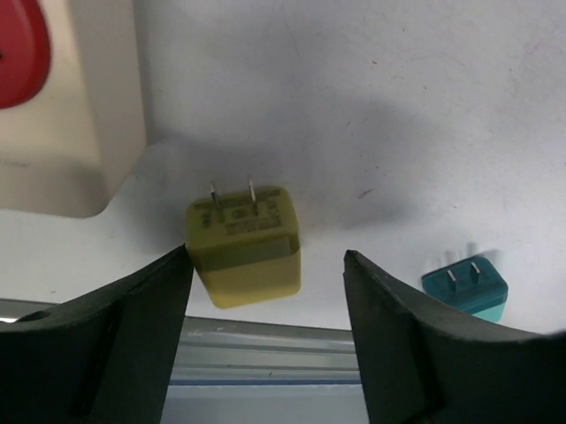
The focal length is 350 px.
In the actual world, the white power strip @ (72, 132) is how far from the yellow two-pin plug @ (243, 243)? Roughly is fine. Spell it out.
Six centimetres.

In the actual world, pixel (452, 146) is how far from pixel (518, 293)? Roughly is fine. Spell it out.
Eighteen centimetres.

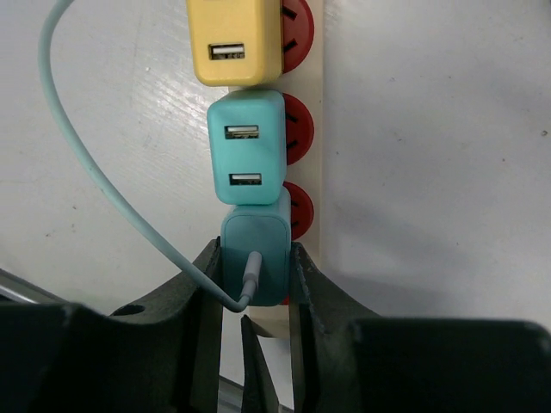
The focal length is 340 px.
In the actual world, pixel (312, 37) is how far from the teal plug @ (257, 247)? Roughly is fine. Spell it out.
Ten centimetres.

In the actual world, pixel (365, 263) is how far from pixel (244, 325)? Roughly is fine. Spell it out.
Nine centimetres.

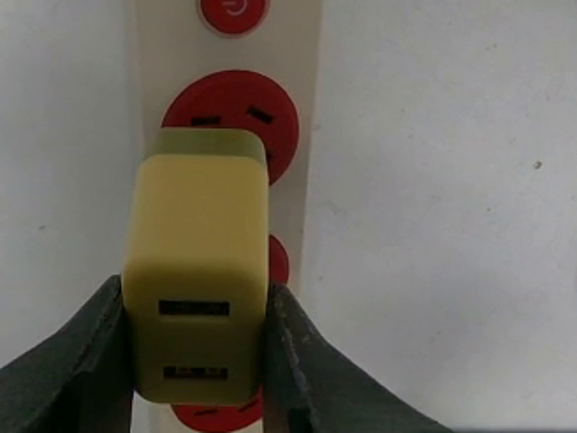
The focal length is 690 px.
In the actual world, pixel (261, 328) is how far from the yellowish block-shaped plug @ (196, 229)? Roughly is fine. Spell it out.
Two centimetres.

In the actual world, pixel (359, 382) is how far from pixel (514, 69)? Roughly is fine. Spell it out.
Seventeen centimetres.

